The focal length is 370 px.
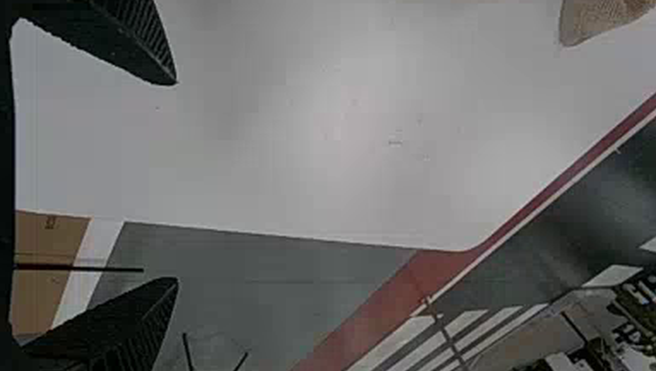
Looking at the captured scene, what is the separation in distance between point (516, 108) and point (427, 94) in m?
0.121

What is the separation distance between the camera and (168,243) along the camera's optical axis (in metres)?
1.376

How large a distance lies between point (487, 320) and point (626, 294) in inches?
163.37

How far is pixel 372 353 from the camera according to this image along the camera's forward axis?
3842 mm

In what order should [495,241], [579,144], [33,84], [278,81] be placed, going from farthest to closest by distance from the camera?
[495,241]
[579,144]
[278,81]
[33,84]

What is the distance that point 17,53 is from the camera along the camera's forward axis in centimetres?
18.2

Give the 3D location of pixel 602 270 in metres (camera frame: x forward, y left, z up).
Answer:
(5.326, -3.927, -1.227)

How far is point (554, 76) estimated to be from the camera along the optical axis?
1.169ft

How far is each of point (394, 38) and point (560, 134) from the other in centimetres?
29.6

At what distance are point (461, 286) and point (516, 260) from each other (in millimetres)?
591

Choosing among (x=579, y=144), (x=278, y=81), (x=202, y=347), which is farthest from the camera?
(x=202, y=347)

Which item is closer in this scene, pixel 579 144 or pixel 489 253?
pixel 579 144

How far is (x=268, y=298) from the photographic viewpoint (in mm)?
1985

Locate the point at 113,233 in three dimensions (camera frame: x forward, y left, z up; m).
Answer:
(1.215, 0.705, -0.158)

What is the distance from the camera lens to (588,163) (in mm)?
2577

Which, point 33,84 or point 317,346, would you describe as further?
point 317,346

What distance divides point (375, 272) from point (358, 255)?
331 millimetres

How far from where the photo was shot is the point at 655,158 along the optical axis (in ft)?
9.795

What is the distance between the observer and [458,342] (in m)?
5.043

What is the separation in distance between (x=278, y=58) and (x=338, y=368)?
4.039 metres

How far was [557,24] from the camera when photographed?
309 millimetres

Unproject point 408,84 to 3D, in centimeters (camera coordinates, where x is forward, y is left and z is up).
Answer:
(29.5, -6.4, 8.0)

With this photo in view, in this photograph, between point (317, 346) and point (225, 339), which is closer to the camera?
point (225, 339)
